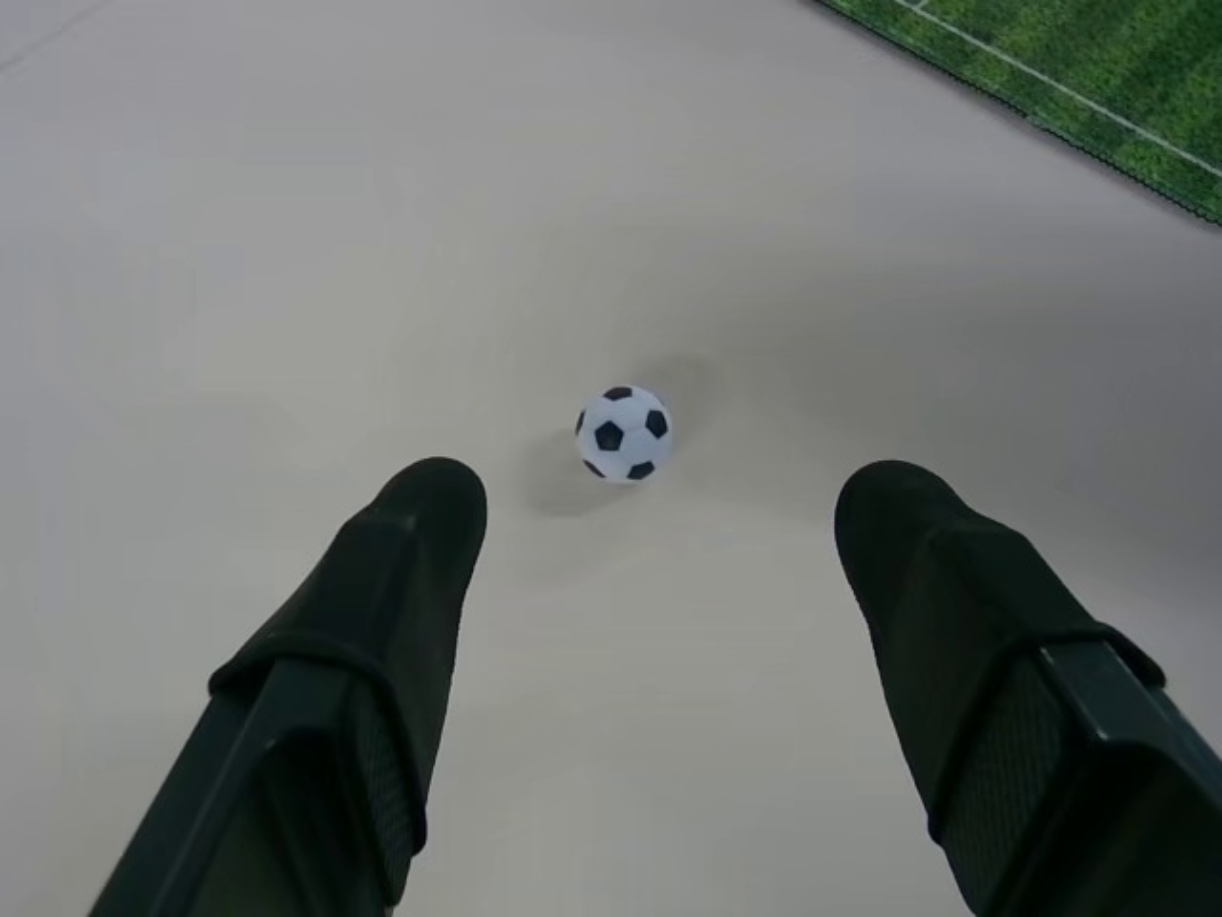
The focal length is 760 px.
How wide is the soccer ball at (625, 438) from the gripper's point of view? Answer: That'd be about 0.9 in.
